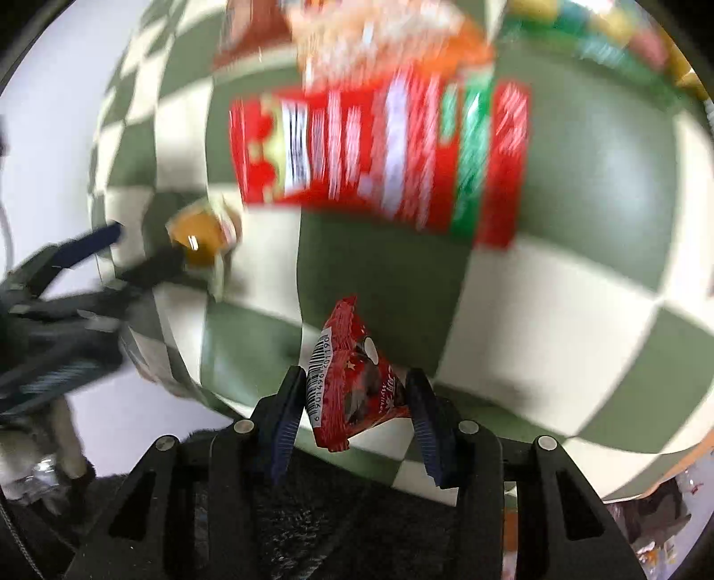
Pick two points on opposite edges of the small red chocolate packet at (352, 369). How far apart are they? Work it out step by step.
True size ≈ 3.4 cm
Opposite edges: (306, 394), (382, 354)
Apparent size = sqrt((382 - 306)^2 + (394 - 354)^2) = 86 px
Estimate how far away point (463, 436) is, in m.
0.071
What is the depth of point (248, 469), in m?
0.062
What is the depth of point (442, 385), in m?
0.136
